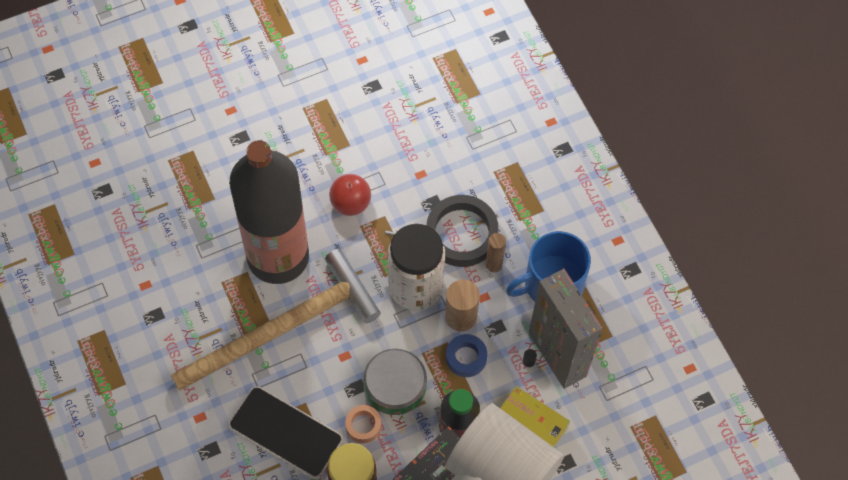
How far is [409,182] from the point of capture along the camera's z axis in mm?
2139

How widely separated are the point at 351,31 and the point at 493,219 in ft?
1.27

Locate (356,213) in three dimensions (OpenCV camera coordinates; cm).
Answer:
(-9.5, -3.7, 208.9)

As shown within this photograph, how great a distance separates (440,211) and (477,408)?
318mm

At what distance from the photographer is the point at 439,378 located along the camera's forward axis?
6.611ft

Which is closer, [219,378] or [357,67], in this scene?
[219,378]

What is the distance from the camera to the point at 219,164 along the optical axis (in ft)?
7.04

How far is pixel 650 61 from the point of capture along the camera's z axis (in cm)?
328.6

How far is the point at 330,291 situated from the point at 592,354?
37.2 cm

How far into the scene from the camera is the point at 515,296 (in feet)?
6.70

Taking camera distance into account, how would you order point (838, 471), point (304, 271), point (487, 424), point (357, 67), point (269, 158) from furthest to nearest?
point (838, 471), point (357, 67), point (304, 271), point (269, 158), point (487, 424)

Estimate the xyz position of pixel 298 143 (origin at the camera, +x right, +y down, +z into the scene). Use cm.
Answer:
(-18.3, -14.1, 216.3)

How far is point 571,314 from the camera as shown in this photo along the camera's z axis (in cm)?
186.0

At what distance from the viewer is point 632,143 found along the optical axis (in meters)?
3.20

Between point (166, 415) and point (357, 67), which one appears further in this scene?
point (357, 67)

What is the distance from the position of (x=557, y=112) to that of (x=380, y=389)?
51.3cm

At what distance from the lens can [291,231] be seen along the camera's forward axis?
1940mm
